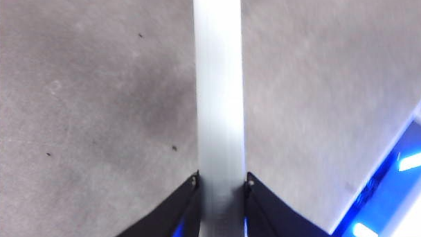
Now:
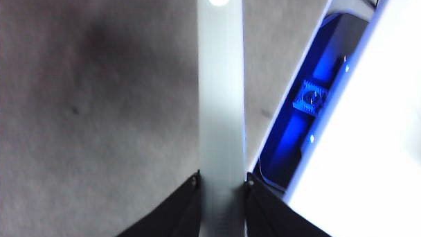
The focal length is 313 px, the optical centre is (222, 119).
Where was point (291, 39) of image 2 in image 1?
[382, 124]
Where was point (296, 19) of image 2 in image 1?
[390, 107]
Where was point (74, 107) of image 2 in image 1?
[174, 145]
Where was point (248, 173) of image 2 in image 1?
on the gripper
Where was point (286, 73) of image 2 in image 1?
[374, 153]
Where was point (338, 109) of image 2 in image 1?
out of view
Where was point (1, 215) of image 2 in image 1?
[80, 230]
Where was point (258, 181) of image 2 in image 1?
on the gripper
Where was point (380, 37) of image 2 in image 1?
out of view
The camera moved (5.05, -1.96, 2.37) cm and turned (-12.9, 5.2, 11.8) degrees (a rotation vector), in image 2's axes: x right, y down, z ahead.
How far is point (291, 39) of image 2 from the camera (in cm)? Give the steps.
Match in image 1: (382, 124)
Lens distortion: small
Corrected for the turn = (382, 124) rotated by (12.9, -5.2, -11.8) degrees = (343, 24)
Parallax in x = 343 − 291 = 52 px
Pixels from centre = 343 − 222 = 121 px
Depth = (focal length × move right − pixels from centre × move ahead) ÷ parallax = (313 × 5.05 − 121 × 2.37) ÷ 52 = (1580.65 − 286.77) ÷ 52 = 1293.88 ÷ 52 = 24.9 cm
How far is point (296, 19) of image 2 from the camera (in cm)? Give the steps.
Match in image 1: (390, 107)
Lens distortion: small
Corrected for the turn = (390, 107) rotated by (12.9, -5.2, -11.8) degrees = (349, 5)
Parallax in x = 349 − 296 = 53 px
Pixels from centre = 349 − 222 = 127 px
Depth = (focal length × move right − pixels from centre × move ahead) ÷ parallax = (313 × 5.05 − 127 × 2.37) ÷ 53 = (1580.65 − 300.99) ÷ 53 = 1279.66 ÷ 53 = 24.1 cm
